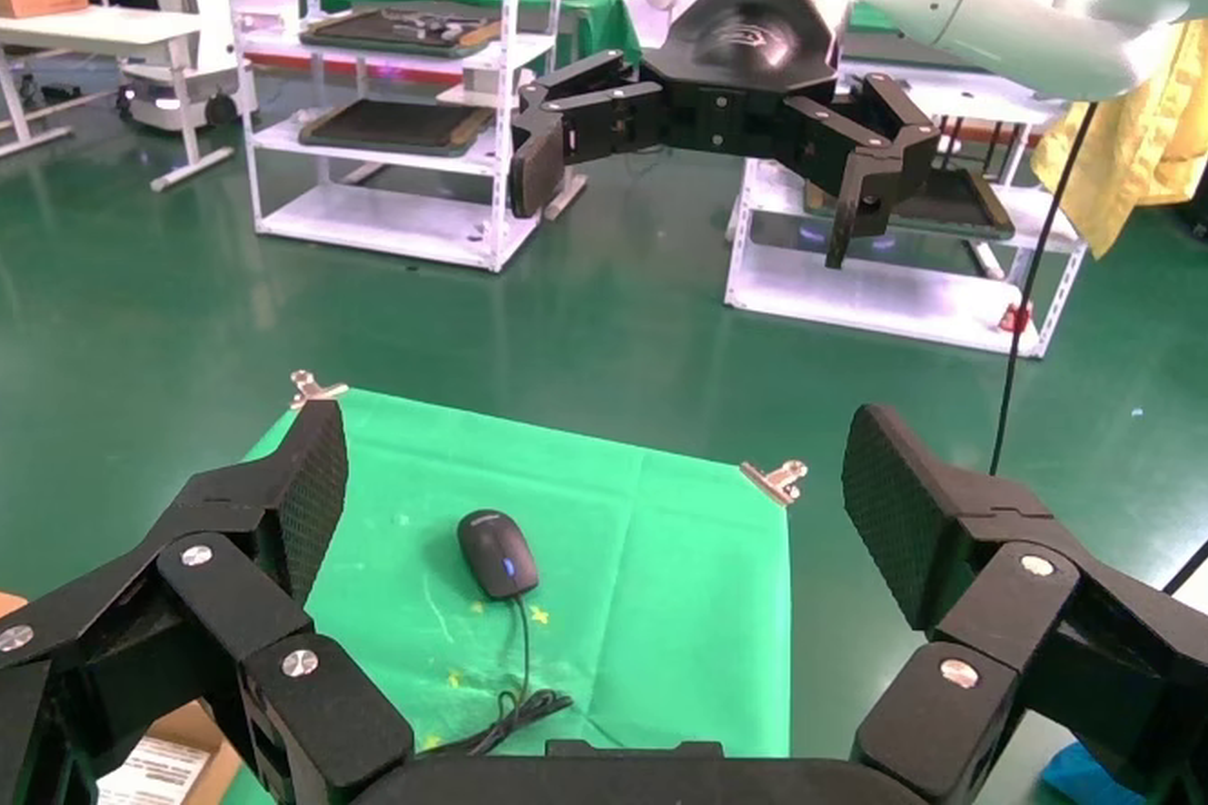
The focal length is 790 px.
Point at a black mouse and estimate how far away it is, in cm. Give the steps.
Location: (495, 546)
Opposite edges: (476, 510), (518, 595)
Span in pixels = sqrt((518 - 476)**2 + (595 - 510)**2) = 95 px
Actual span ~ 9.2 cm
Depth = focal length * actual span / span in pixels = 790 * 9.2 / 95 = 76.5 cm
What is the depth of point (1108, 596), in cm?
10.0
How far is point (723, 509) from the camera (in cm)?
83.7
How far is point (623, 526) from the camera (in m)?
0.807
